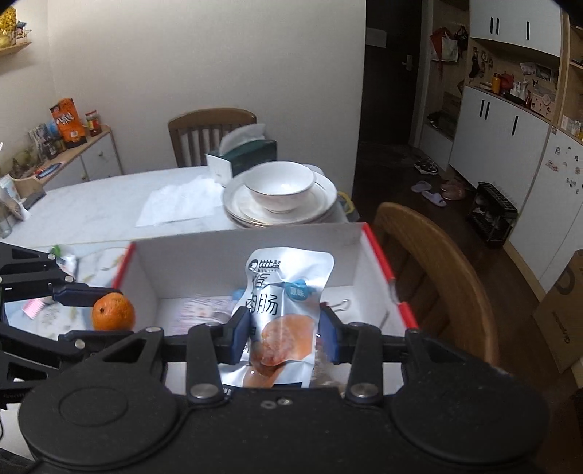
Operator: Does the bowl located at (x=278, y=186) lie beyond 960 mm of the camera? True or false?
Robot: false
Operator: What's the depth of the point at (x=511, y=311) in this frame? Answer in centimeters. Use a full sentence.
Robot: Relative to the camera, the point at (x=511, y=311) sits at a depth of 115.6 cm.
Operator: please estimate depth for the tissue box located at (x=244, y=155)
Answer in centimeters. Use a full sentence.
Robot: The tissue box located at (x=244, y=155) has a depth from the camera of 55.1 cm.
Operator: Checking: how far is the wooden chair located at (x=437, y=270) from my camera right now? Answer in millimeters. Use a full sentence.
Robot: Looking through the camera, the wooden chair located at (x=437, y=270) is about 409 mm away.
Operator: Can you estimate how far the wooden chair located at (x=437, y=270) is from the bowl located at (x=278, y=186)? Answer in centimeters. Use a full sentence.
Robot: Going straight from the bowl located at (x=278, y=186) to the wooden chair located at (x=437, y=270) covers 31.1 cm.
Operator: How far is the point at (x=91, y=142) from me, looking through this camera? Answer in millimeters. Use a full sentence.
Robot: Looking through the camera, the point at (x=91, y=142) is about 1000 mm away.
